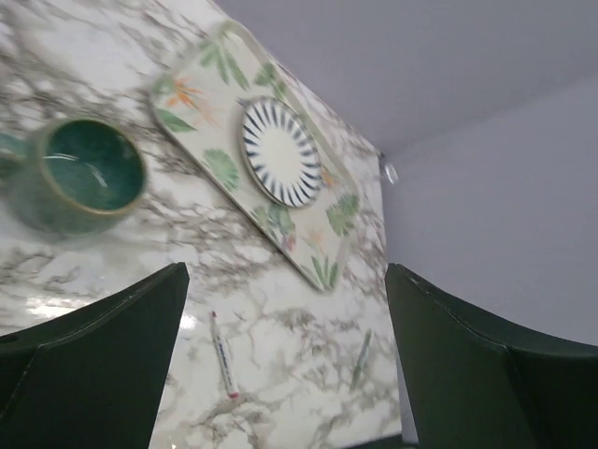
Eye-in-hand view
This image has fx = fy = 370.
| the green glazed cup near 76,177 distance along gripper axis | 195 mm |
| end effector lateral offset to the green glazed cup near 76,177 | 223 mm to the left |
